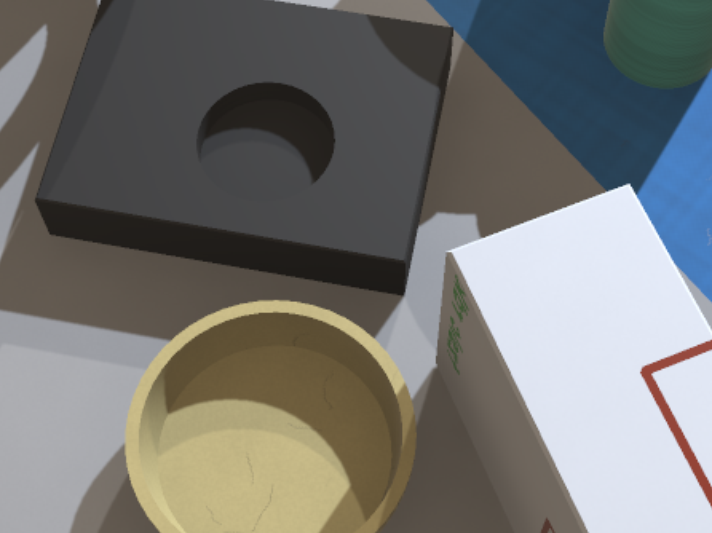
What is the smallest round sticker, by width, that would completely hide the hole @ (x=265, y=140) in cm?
3.3
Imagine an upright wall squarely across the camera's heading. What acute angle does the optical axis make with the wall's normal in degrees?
64
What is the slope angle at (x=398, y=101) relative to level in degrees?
0
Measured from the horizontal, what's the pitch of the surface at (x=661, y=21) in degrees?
89
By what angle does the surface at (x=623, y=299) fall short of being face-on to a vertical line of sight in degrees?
0
